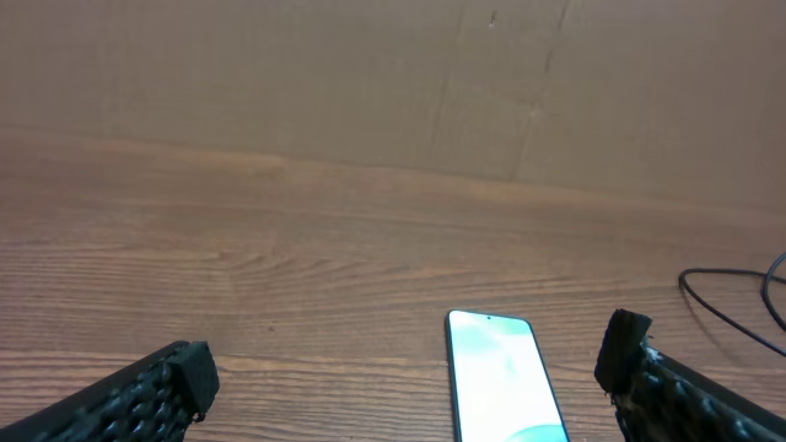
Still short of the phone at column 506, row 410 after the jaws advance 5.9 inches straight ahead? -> no
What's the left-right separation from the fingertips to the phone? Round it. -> right by 3 inches
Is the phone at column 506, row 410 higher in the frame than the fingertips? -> no
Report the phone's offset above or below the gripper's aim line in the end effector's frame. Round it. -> down by 6 inches
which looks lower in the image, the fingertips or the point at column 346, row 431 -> the point at column 346, row 431
